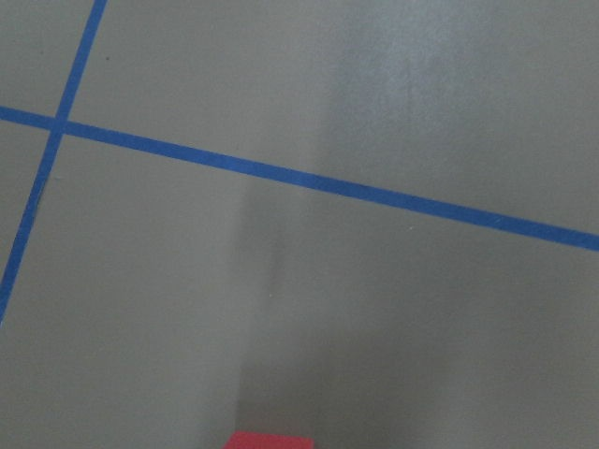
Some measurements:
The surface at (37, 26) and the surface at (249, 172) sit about 0.203 m from each other.
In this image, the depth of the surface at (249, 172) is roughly 0.290 m.
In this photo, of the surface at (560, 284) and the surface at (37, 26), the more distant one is the surface at (37, 26).
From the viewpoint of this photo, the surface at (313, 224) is 0.281 m away.
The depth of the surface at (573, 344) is 0.254 m.
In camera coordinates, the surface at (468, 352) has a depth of 0.260 m.
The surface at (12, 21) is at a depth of 0.327 m.
